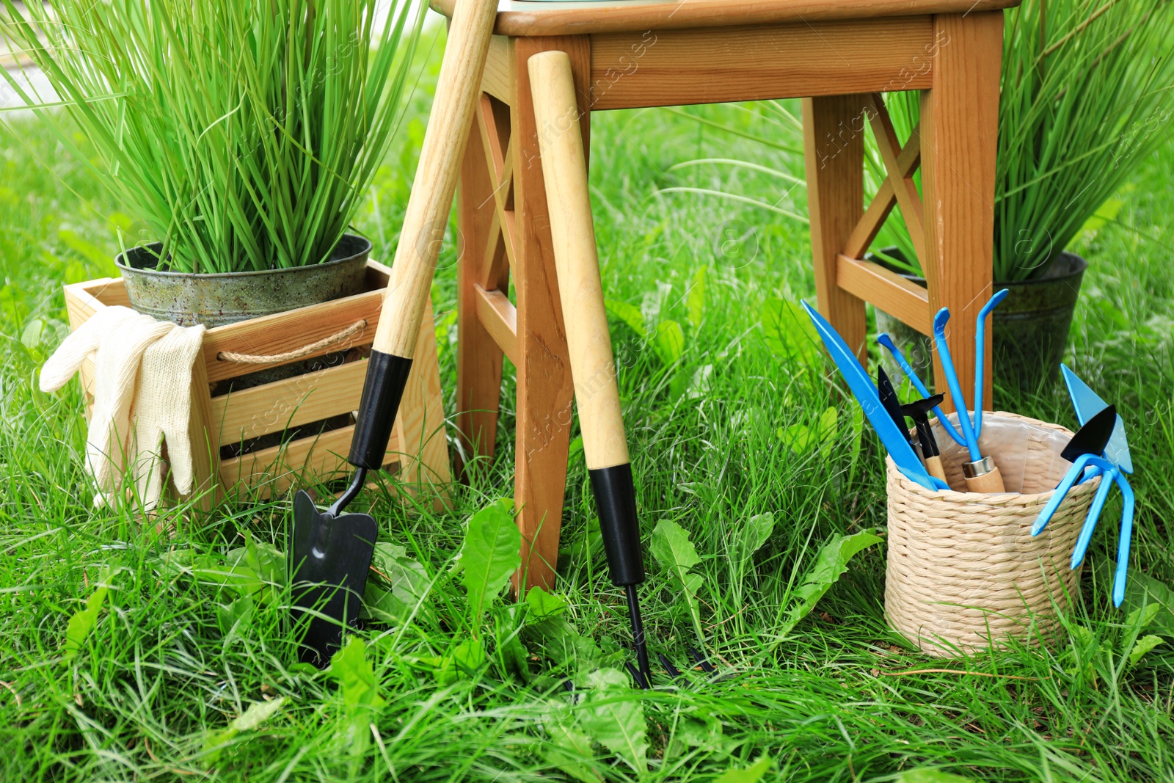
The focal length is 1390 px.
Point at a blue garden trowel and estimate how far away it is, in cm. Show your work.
Location: (874, 405)
Opposite edges: (806, 301), (930, 489)
Span in the image = √((930 - 806)² + (489 - 301)²) = 225 px
True span ≈ 16.8 cm
Distance from the camera = focal length · true span / span in the image = 1390 · 16.8 / 225 = 103.8 cm
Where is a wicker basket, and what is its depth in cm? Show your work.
Location: (984, 544)
Opposite edges: (923, 652), (1052, 424)
Span in the image = √((1052 - 923)² + (652 - 424)²) = 262 px
True span ≈ 19.6 cm
Distance from the camera = focal length · true span / span in the image = 1390 · 19.6 / 262 = 104.0 cm
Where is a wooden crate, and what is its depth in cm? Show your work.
Location: (297, 395)
Opposite edges: (72, 328), (442, 426)
Span in the image = √((442 - 72)² + (426 - 328)²) = 383 px
True span ≈ 32.3 cm
Distance from the camera = focal length · true span / span in the image = 1390 · 32.3 / 383 = 117.2 cm
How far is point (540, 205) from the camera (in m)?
1.027
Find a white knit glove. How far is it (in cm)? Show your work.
Location: (129, 389)
Opposite edges: (120, 307), (148, 508)
Span in the image = √((148 - 120)² + (508 - 307)²) = 203 px
True span ≈ 16.0 cm
Distance from the camera = focal length · true span / span in the image = 1390 · 16.0 / 203 = 109.6 cm
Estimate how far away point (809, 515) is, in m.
1.199
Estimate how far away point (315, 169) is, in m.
1.162
